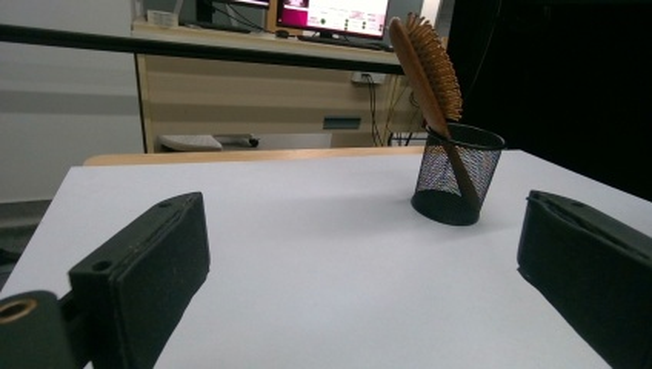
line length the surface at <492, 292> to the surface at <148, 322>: 28.9cm
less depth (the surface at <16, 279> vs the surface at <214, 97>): the surface at <16, 279>
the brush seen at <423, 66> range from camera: 32.8cm
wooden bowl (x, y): no wooden bowl in this image
